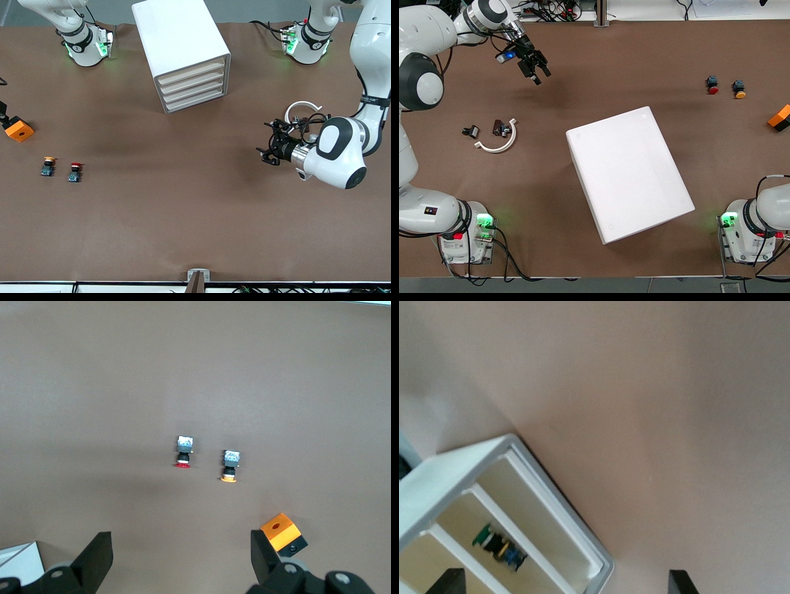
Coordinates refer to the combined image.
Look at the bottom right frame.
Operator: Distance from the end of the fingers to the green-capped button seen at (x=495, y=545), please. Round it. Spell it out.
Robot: thirty-seven centimetres
